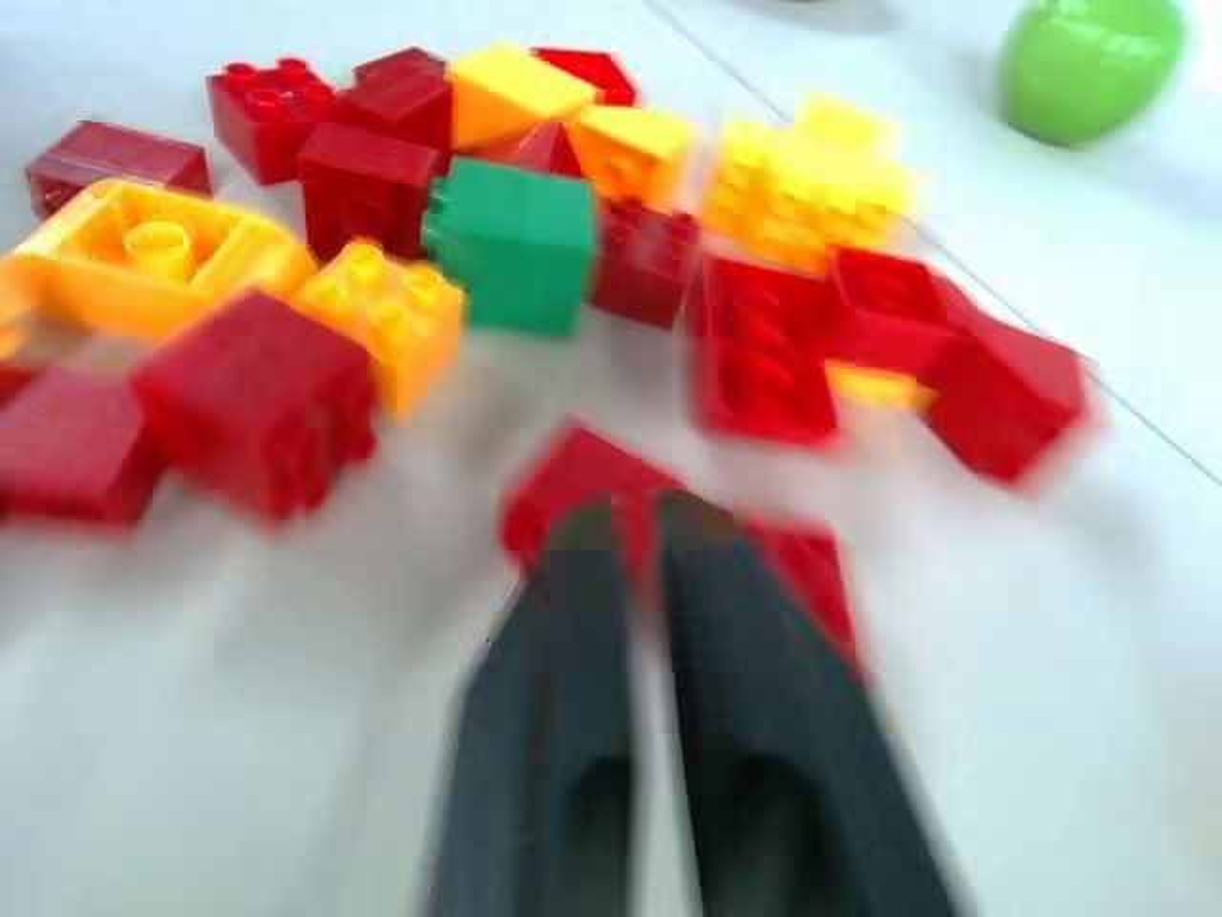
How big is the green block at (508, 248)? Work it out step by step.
True size: about 4.1 cm
Edge pixels: (423, 232), (592, 265)
Size in the image = sqrt((592 - 423)^2 + (265 - 232)^2) = 172 px
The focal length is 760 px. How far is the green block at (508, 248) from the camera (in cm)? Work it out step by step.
Distance = focal length * true size / size in the image = 760 * 4.1 / 172 = 18.1 cm
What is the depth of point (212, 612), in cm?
13.7
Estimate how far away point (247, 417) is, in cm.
12.8
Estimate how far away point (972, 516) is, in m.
0.195
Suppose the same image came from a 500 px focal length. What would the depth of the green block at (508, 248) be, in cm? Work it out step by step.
Distance = focal length * true size / size in the image = 500 * 4.1 / 172 = 11.9 cm
